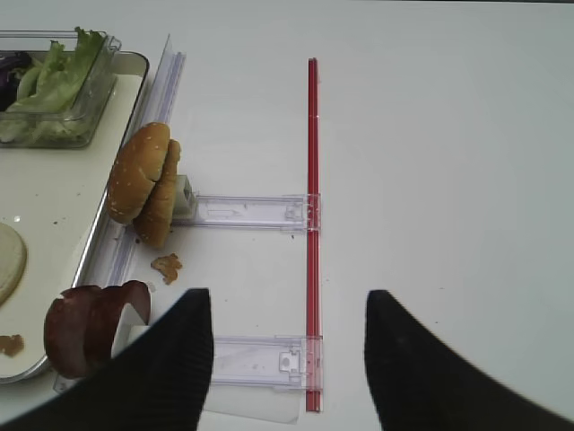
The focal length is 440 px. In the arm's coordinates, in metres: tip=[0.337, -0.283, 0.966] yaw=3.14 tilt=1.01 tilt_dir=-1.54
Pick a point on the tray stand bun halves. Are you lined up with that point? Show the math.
Tray stand bun halves: pixel (143, 185)
Going straight down, the gripper lands: below the picture
Gap right in the picture ≈ -0.111 m
Gap up in the picture ≈ 0.152 m
Picture right, in the arm's axes = (cos(yaw), sin(yaw)) = (cos(3.14), sin(3.14)) = (-1.000, 0.002)
Picture up, in the arm's axes = (-sin(yaw), cos(yaw)) = (-0.002, -1.000)
Move = gap right × picture right + gap up × picture up = -0.111 × (-1.000, 0.002) + 0.152 × (-0.002, -1.000) = (0.111, -0.152) m
Goal = tip + move = (0.337, -0.283) + (0.111, -0.152) = (0.448, -0.435) m
Distance to move = √(0.111² + (-0.152)²) = 0.188 m
Lined up (within 0.02 m)? 0.188 ≥ 0.02, so no
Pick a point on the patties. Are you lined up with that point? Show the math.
Patties: pixel (166, 267)
Going straight down, the gripper lands: below the picture
Gap right in the picture ≈ -0.113 m
Gap up in the picture ≈ 0.129 m
Picture right, in the arm's axes = (cos(yaw), sin(yaw)) = (cos(3.14), sin(3.14)) = (-1.000, 0.002)
Picture up, in the arm's axes = (-sin(yaw), cos(yaw)) = (-0.002, -1.000)
Move = gap right × picture right + gap up × picture up = -0.113 × (-1.000, 0.002) + 0.129 × (-0.002, -1.000) = (0.113, -0.129) m
Goal = tip + move = (0.337, -0.283) + (0.113, -0.129) = (0.450, -0.412) m
Distance to move = √(0.113² + (-0.129)²) = 0.171 m
Lined up (within 0.02 m)? 0.171 ≥ 0.02, so no
